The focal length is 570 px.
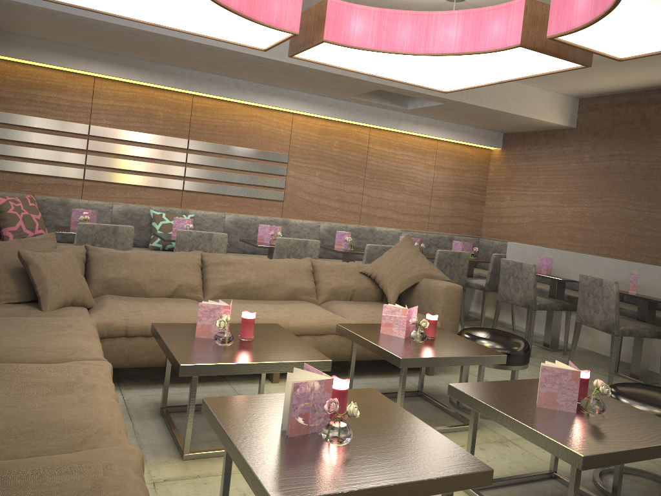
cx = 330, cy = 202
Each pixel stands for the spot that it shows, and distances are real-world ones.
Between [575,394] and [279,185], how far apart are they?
4.28 metres

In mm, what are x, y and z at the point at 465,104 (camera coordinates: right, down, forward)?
(1323, -966, 5585)

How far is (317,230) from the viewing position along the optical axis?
20.1 ft

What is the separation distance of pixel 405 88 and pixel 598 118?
2.26 m

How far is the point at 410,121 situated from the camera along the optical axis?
6.55m

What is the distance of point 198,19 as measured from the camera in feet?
9.15

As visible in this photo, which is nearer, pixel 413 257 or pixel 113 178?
pixel 413 257

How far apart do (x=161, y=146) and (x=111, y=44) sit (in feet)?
3.65

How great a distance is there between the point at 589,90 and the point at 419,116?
180cm

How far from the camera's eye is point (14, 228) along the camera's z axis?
4.47m

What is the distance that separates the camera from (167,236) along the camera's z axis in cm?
465

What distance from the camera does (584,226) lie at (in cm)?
599

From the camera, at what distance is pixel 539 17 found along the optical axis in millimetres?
2626

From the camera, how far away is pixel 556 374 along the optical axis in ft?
7.07

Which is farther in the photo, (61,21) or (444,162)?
(444,162)

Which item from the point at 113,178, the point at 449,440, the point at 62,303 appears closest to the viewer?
the point at 449,440

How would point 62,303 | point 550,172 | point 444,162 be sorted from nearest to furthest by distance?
point 62,303 < point 550,172 < point 444,162

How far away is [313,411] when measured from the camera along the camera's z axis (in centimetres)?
169

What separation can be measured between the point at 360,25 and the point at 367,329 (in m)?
1.63

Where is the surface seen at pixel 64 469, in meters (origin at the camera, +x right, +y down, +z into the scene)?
(-0.63, 0.63, 1.35)

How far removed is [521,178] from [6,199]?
539cm

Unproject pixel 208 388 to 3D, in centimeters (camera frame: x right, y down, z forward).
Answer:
(-67, 102, 313)

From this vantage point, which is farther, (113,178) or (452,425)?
(113,178)
